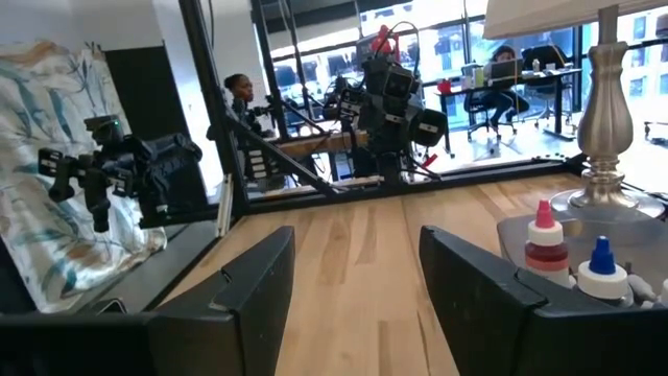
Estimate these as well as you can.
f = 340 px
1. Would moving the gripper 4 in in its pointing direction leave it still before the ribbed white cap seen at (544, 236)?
yes
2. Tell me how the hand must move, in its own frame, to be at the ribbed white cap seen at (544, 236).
Move 17.8 cm right, 9.3 cm down and 17.1 cm forward.
